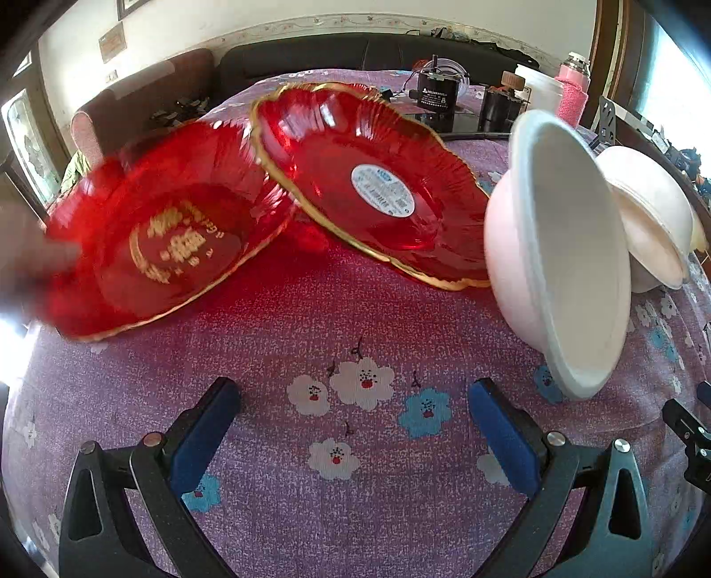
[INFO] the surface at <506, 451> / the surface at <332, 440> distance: 0.066 m.
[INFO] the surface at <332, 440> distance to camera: 0.098 m.
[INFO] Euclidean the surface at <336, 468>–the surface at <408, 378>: 0.048 m.
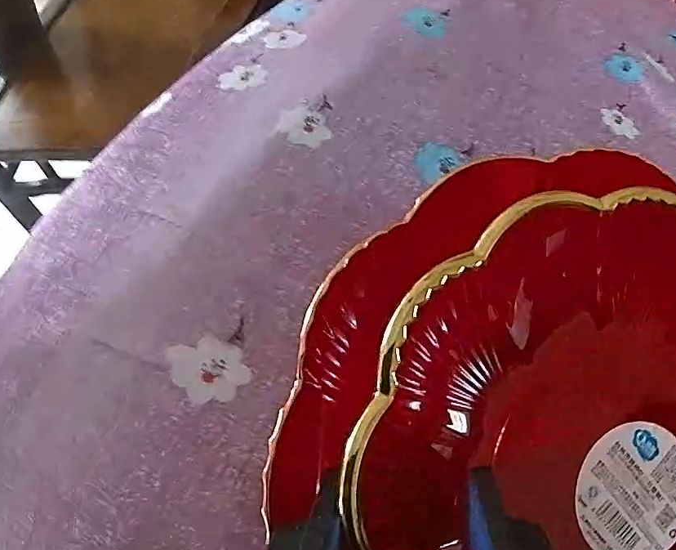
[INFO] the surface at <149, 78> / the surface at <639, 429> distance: 0.645 m.
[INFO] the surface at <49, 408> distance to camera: 0.141 m.
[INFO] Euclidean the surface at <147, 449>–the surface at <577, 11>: 0.302 m.
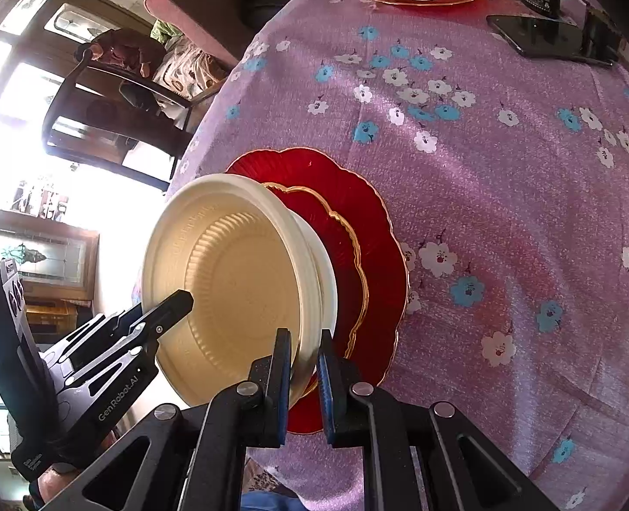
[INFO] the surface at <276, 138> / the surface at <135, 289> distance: 0.272 m.
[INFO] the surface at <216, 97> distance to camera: 0.296 m.
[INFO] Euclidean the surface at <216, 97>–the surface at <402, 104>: 0.246 m.
